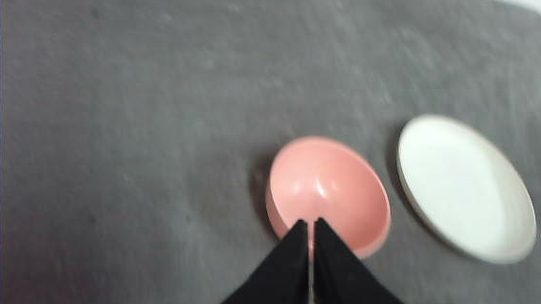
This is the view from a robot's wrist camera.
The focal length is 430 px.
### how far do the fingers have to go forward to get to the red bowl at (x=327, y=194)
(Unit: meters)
Something like 0.288 meters.

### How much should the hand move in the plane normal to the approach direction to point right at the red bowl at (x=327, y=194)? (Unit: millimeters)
Move the gripper 16 millimeters to the right and 149 millimeters down.

